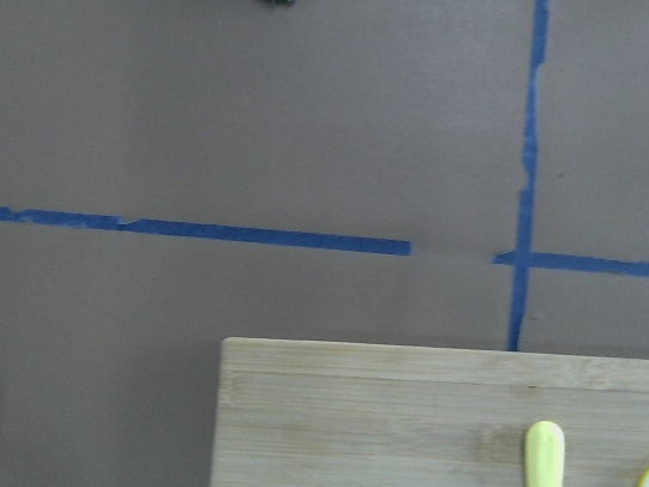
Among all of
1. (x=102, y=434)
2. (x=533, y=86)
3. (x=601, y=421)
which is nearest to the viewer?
(x=601, y=421)

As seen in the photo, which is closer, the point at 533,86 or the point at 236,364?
the point at 236,364

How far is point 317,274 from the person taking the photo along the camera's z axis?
376 mm

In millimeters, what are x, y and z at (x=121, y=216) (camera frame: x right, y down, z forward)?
(-138, -18, 378)

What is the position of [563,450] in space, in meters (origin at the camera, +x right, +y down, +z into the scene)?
(0.130, 0.112, 0.301)

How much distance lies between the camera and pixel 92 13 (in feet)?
1.272

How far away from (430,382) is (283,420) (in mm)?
83

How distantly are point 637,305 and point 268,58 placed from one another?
304mm

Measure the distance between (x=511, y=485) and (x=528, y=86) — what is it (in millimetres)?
257

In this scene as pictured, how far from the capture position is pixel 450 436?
305 millimetres

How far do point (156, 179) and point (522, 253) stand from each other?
25.4cm

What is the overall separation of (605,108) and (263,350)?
0.933ft

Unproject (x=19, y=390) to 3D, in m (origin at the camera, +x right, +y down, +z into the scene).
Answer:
(-0.201, 0.097, 0.367)

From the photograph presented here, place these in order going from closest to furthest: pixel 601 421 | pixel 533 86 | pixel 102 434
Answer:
pixel 601 421, pixel 102 434, pixel 533 86

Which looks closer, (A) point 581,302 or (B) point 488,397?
(B) point 488,397

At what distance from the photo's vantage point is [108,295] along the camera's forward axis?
0.373 m

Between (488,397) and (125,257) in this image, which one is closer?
(488,397)

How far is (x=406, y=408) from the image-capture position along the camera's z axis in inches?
12.08

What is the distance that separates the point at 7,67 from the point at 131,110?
3.63 inches

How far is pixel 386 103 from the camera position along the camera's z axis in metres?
0.383

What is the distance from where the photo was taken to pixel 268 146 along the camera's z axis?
0.382 m

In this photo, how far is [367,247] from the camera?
0.377m

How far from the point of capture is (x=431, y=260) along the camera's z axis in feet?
1.233
